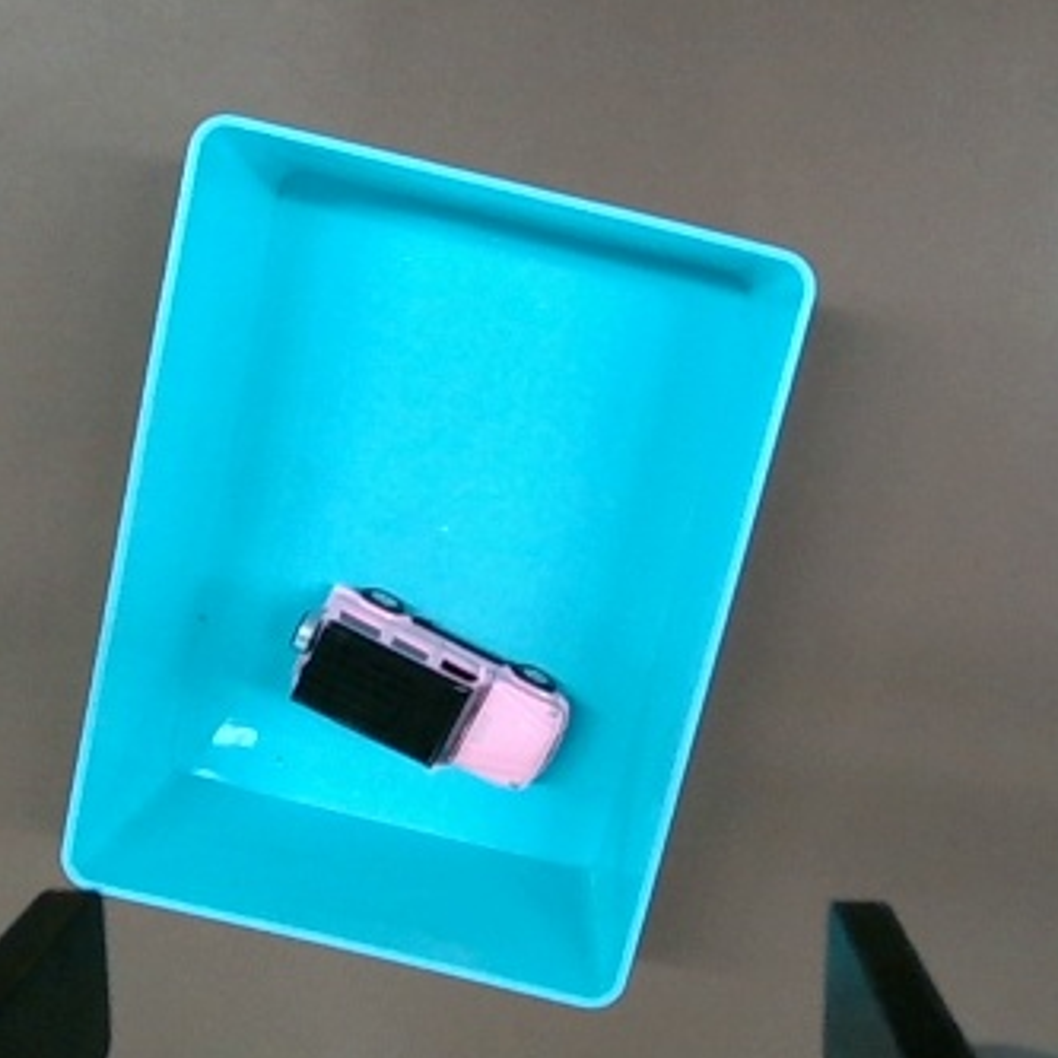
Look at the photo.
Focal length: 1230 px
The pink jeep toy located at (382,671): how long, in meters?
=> 0.128 meters
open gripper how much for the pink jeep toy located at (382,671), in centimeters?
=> 5.6 centimeters
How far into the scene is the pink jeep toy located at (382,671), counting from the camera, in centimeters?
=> 53.5 centimeters
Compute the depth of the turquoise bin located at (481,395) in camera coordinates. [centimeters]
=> 56.7 centimeters
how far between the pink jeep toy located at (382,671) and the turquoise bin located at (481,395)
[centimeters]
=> 13.3 centimeters
